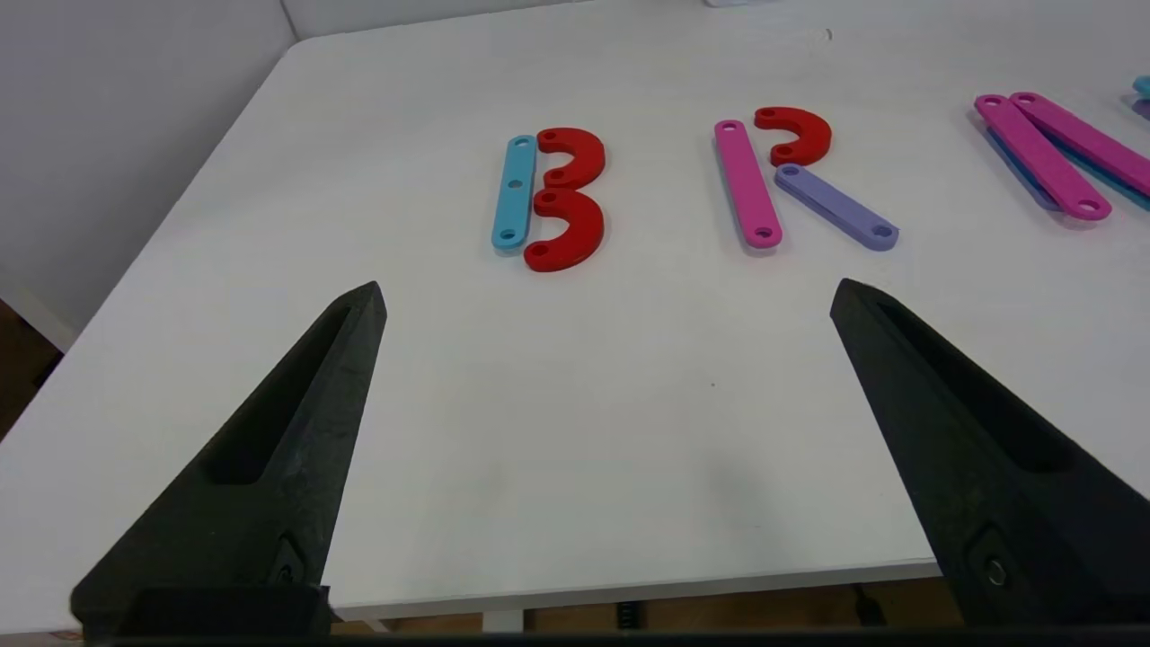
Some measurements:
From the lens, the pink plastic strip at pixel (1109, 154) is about 314 millimetres away.
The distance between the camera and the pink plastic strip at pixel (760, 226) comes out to 307 millimetres.
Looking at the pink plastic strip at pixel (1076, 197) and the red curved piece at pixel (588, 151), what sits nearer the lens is the pink plastic strip.
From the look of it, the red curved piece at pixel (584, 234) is 330 millimetres from the camera.
